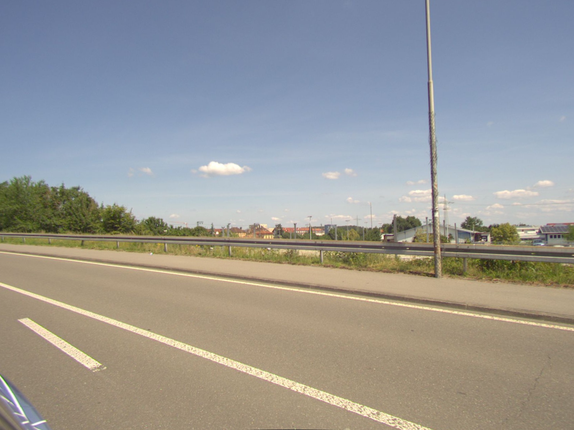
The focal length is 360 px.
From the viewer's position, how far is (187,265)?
11.7 metres

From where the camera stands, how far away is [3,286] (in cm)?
870

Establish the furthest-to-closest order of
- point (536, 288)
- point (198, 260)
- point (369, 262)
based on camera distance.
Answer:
point (198, 260)
point (369, 262)
point (536, 288)

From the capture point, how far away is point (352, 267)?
1010 cm

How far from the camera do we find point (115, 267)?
485 inches

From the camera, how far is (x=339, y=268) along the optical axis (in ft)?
32.3

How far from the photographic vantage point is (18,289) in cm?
822

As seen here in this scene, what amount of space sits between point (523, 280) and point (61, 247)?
76.6 feet

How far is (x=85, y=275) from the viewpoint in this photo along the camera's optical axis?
1047cm

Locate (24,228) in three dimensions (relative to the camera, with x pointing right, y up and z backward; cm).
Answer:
(-2270, -116, -3144)

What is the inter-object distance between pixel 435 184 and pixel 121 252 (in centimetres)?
1505

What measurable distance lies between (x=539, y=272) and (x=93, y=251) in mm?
18767

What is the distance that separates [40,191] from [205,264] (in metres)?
26.9

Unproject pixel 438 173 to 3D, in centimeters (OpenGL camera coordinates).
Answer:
(350, 92, -820)

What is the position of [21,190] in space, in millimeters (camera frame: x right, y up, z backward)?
(-23253, 2116, -31804)

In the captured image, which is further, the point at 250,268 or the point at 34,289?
the point at 250,268

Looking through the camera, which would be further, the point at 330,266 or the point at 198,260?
the point at 198,260

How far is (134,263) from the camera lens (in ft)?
41.0

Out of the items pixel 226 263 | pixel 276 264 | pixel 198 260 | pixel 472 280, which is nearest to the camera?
pixel 472 280

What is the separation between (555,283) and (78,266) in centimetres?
1436

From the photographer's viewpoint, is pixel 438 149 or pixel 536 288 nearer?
pixel 536 288

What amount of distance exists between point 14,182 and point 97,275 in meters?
30.7

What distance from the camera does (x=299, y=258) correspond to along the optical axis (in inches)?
459
